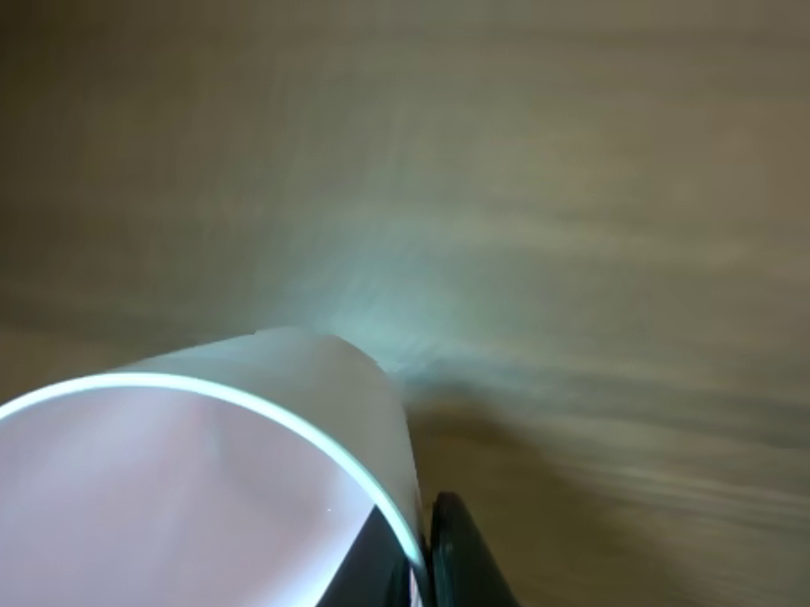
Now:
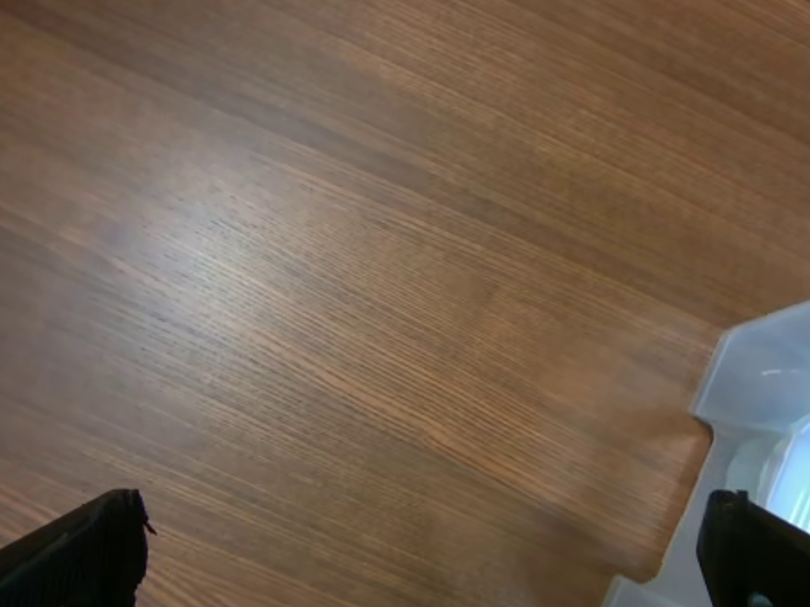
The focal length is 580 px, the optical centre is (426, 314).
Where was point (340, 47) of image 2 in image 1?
[450, 223]
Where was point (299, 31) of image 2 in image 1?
[386, 221]
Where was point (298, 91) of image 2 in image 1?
[407, 312]
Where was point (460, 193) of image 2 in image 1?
[719, 402]
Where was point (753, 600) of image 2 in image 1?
on the gripper
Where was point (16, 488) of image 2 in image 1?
out of view
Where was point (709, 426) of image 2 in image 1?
out of view
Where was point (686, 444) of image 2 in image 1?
out of view
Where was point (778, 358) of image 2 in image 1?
out of view
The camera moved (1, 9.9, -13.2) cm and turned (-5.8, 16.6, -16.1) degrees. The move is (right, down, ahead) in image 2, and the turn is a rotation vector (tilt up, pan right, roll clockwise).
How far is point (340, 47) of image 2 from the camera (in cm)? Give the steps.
Same point in image 1: (450, 223)
Lens distortion: small
Without the rotation = (450, 223) rotated by (5.8, -16.6, 16.1) degrees = (314, 146)
Disparity in y = 146 - 47 = 99 px
Pixels from centre = 146 - 314 = -168 px
Depth = (focal length · move down - pixels from centre · move ahead) / disparity = (580 · 9.9 - (-168) · (-13.2)) / 99 = (5742 - 2217.6) / 99 = 3524.4 / 99 = 35.6 cm
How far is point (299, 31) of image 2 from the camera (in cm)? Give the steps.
Same point in image 1: (386, 221)
Lens distortion: small
Without the rotation = (386, 221) rotated by (5.8, -16.6, 16.1) degrees = (247, 120)
Disparity in y = 120 - 31 = 89 px
Pixels from centre = 120 - 314 = -194 px
Depth = (focal length · move down - pixels from centre · move ahead) / disparity = (580 · 9.9 - (-194) · (-13.2)) / 89 = (5742 - 2560.8) / 89 = 3181.2 / 89 = 35.7 cm
